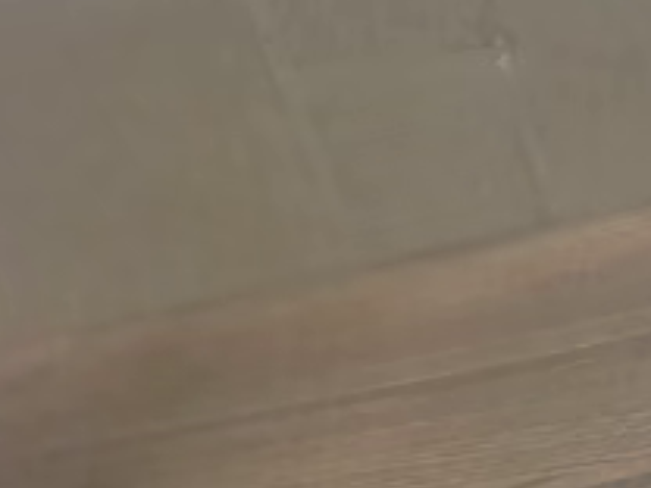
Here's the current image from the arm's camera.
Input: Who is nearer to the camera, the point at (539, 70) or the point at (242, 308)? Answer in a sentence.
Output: Between the point at (242, 308) and the point at (539, 70), the nearer to the camera turns out to be the point at (539, 70).
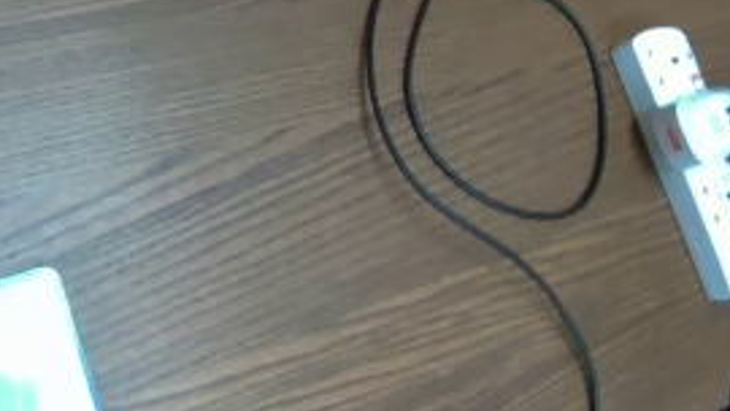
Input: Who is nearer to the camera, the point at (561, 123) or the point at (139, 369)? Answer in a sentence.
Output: Between the point at (139, 369) and the point at (561, 123), the nearer to the camera turns out to be the point at (139, 369).
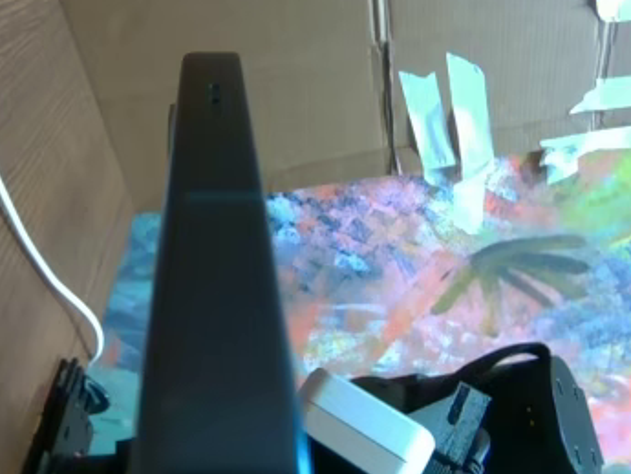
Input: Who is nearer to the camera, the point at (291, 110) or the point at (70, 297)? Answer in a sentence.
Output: Between the point at (70, 297) and the point at (291, 110), the nearer to the camera turns out to be the point at (70, 297).
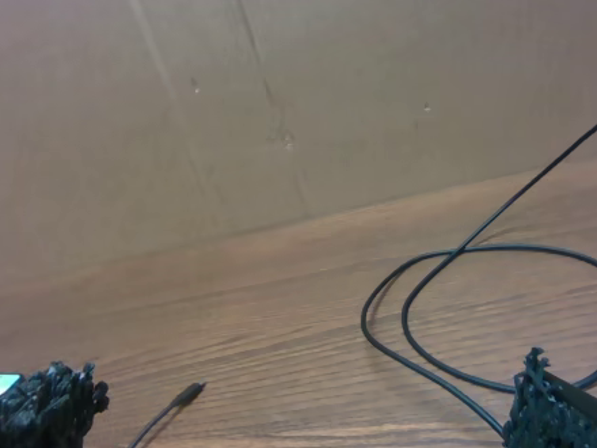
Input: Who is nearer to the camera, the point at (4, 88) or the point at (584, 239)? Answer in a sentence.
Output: Between the point at (584, 239) and the point at (4, 88), the nearer to the camera turns out to be the point at (584, 239).
